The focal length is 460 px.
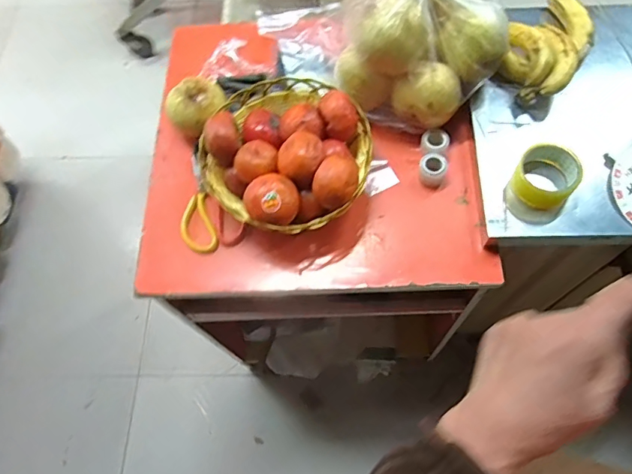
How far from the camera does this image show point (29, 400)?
1.451m

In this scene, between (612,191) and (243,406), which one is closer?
(612,191)

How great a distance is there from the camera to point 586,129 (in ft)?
2.349

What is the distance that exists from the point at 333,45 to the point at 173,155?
1.212 ft

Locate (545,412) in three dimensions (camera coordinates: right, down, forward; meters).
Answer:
(0.142, 0.109, 0.268)

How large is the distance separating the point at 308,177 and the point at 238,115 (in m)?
0.200

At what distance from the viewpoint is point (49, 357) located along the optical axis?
1.511 metres

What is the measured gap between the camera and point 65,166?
1796 millimetres

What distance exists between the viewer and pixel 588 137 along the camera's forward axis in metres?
0.709

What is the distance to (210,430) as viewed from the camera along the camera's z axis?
1371 mm

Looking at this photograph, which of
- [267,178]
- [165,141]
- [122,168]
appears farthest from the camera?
[122,168]

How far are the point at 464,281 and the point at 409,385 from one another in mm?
788

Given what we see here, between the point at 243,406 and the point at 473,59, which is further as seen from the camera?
the point at 243,406

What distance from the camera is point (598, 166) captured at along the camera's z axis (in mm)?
699

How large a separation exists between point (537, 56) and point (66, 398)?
157.0cm

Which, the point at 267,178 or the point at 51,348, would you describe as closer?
the point at 267,178

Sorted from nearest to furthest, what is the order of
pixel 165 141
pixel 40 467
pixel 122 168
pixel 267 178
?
pixel 267 178, pixel 165 141, pixel 40 467, pixel 122 168

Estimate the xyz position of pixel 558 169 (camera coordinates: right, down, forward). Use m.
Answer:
(0.373, -0.102, 0.689)

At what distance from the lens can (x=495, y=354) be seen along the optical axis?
0.999 ft

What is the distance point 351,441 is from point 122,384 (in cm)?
75.4

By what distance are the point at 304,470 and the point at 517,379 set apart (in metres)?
1.253

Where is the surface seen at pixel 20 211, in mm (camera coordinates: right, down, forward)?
(-1085, -87, 1759)

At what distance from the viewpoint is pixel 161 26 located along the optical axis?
2.104m
